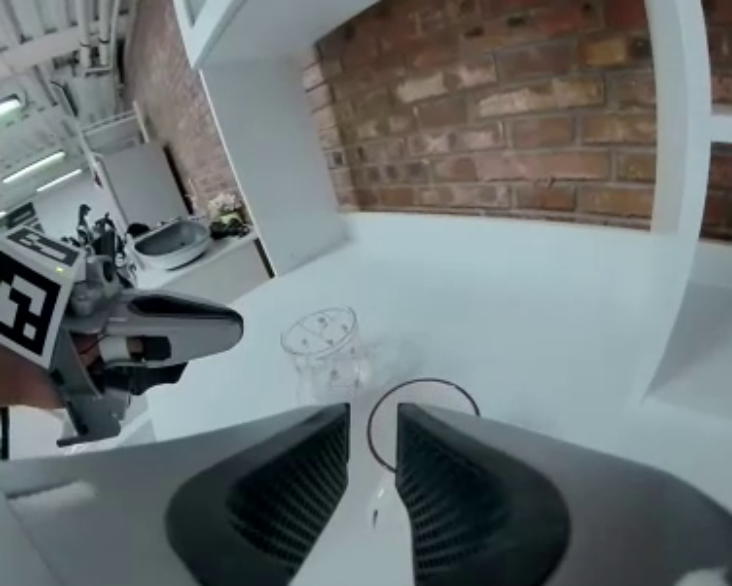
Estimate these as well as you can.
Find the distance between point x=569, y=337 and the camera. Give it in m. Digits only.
0.322
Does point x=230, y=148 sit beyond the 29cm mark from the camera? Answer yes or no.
Yes
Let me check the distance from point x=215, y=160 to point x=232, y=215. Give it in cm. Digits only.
34.7
